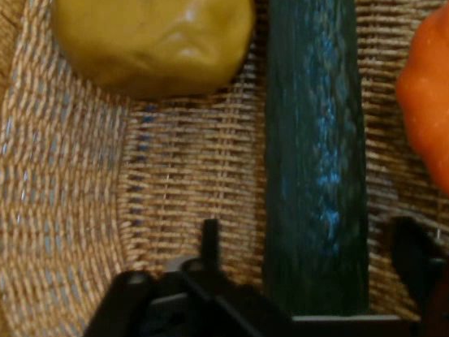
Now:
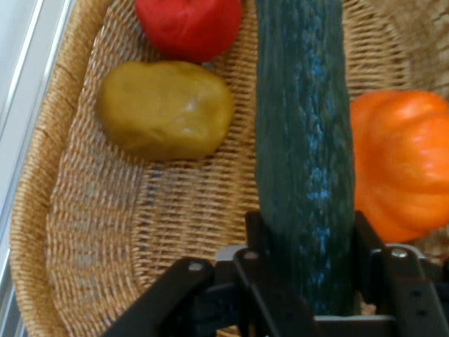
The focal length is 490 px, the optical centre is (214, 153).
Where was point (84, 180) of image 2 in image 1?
[44, 132]
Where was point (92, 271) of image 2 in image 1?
[68, 259]
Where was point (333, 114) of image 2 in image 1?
moved
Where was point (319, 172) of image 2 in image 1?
moved
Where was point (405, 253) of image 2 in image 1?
on the gripper
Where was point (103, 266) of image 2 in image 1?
[82, 250]
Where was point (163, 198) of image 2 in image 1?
[160, 152]
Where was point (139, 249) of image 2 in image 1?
[130, 224]
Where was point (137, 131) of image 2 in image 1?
[111, 57]
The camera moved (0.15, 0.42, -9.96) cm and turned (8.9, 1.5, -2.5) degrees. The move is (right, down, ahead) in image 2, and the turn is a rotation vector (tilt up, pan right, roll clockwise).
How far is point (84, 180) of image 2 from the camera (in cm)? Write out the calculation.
Match in image 1: (44, 132)
Lens distortion: small
With the camera's turn undone = (44, 132) rotated by (-8.9, -1.5, 2.5) degrees = (28, 201)
Shift in x = 28 − 84 = -56 px
Pixels from centre = 28 − 214 = -186 px
Depth = (focal length × move right − pixels from centre × move ahead) ÷ shift = (490 × 0.15 − (-186) × (-9.96)) ÷ (-56) = (73.5 − 1852.56) ÷ (-56) = -1779.06 ÷ (-56) = 31.8 cm
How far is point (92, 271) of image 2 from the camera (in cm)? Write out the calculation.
Match in image 1: (68, 259)
Lens distortion: small
With the camera's turn undone = (68, 259) rotated by (-8.9, -1.5, 2.5) degrees = (40, 336)
Shift in y = 336 − 271 = 65 px
Pixels from centre = 336 − 153 = 183 px
Depth = (focal length × move down − pixels from centre × move ahead) ÷ shift = (490 × 0.42 − 183 × (-9.96)) ÷ 65 = (205.8 − (-1822.68)) ÷ 65 = 2028.48 ÷ 65 = 31.2 cm
